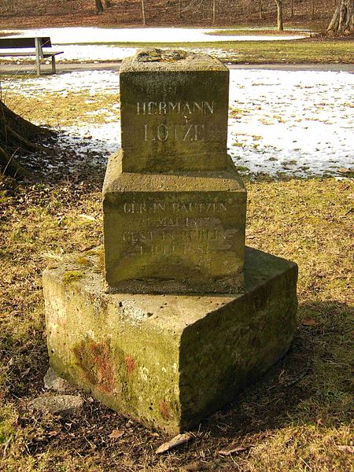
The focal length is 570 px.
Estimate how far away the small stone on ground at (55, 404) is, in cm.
340.8
